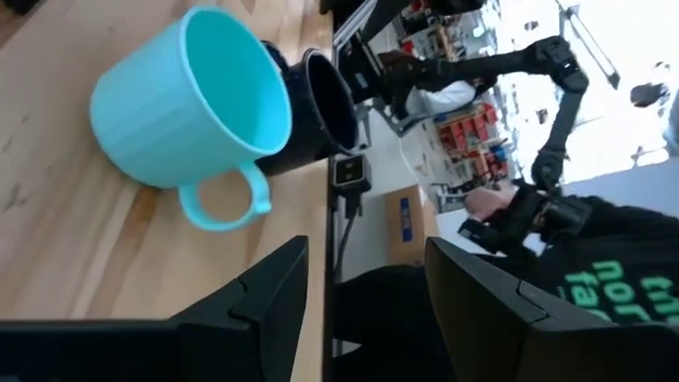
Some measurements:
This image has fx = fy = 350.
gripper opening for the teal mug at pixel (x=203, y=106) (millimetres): 113
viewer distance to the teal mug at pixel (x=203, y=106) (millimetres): 163
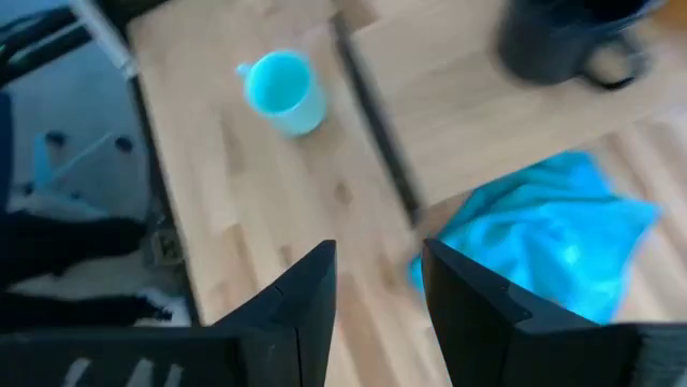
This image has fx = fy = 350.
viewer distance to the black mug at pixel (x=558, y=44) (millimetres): 253
